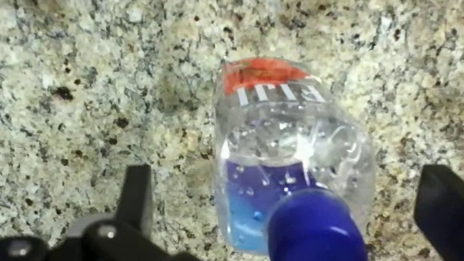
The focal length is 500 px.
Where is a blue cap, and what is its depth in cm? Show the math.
Pixel: (317, 241)
Edges: (267, 238), (362, 238)
Apparent size = 362 - 267 = 95 px
Physical size ≈ 3.0 cm
Distance from the camera = focal length × physical size / apparent size = 500 × 3.0 / 95 = 15.8 cm
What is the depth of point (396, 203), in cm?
34.4
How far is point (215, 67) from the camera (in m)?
0.315
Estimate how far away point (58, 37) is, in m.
0.311
